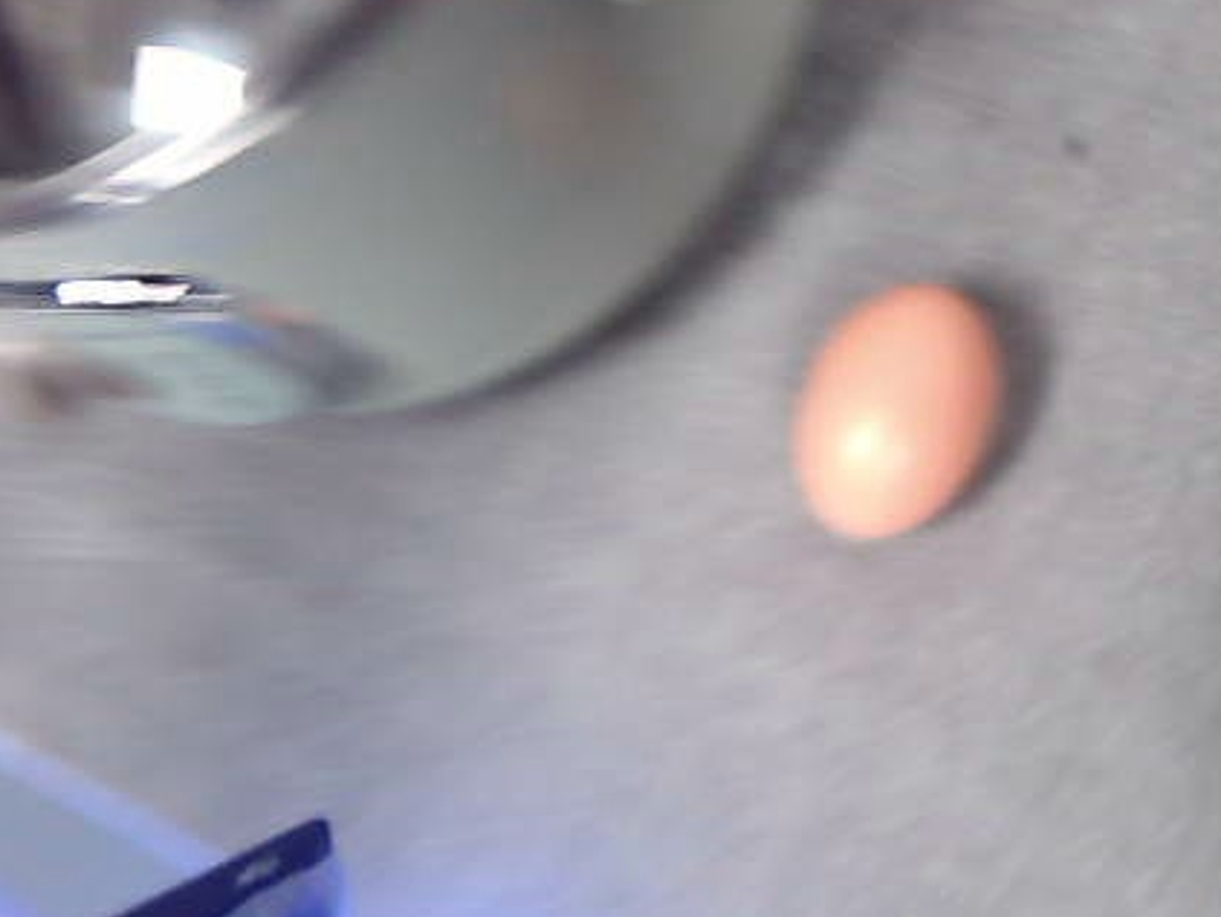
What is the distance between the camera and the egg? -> 289 mm
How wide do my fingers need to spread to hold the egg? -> 46 mm
